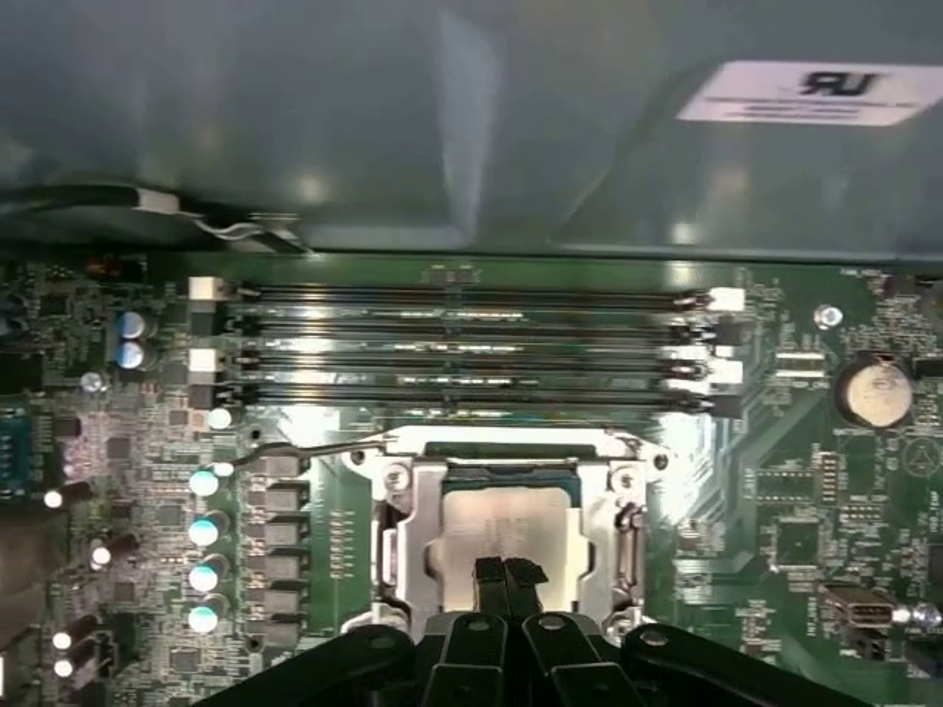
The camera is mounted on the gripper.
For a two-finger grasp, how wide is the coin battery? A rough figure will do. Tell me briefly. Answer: About 2 cm across.
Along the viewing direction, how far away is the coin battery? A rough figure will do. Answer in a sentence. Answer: I'd estimate 18 cm.
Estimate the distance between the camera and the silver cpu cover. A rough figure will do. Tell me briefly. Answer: 18 cm or so.
